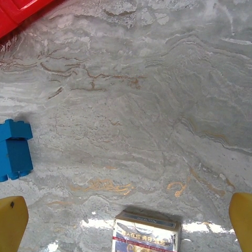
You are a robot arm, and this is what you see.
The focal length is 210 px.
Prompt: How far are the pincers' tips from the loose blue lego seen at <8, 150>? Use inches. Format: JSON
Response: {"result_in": 7.7}

